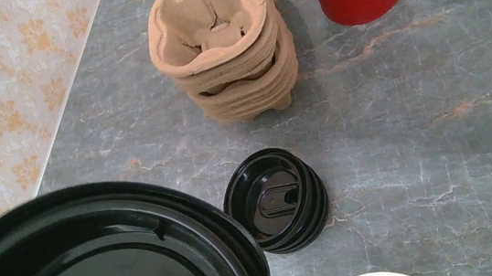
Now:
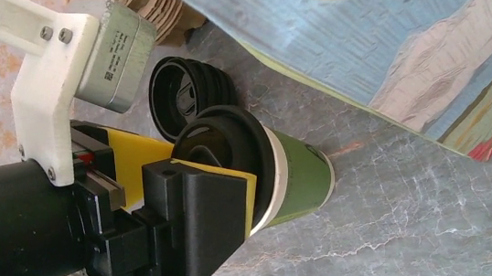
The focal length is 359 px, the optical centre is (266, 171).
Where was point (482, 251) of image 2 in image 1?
out of view
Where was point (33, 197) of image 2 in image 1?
out of view
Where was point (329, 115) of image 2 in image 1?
[443, 263]
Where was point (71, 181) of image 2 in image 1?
out of view
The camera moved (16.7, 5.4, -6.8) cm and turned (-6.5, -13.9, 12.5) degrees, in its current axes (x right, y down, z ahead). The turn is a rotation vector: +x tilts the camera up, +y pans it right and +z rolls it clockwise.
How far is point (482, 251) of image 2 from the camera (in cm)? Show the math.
Match in image 1: out of view, so can't triangulate
Depth ≈ 24.3 cm
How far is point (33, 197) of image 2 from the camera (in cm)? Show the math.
Match in image 1: out of view, so can't triangulate
Depth ≈ 14.3 cm
